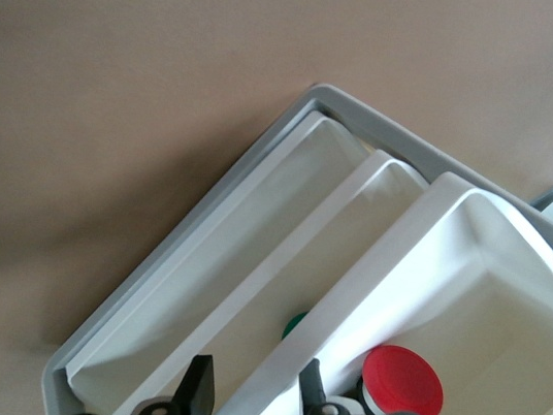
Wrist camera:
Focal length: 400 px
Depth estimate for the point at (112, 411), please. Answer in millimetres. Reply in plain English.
I'd say 267 mm.
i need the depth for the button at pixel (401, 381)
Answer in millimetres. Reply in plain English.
That's 178 mm.
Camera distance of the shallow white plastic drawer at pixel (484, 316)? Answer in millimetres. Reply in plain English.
Close to 194 mm.
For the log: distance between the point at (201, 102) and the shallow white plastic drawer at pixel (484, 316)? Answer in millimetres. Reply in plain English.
Somewhere around 192 mm.
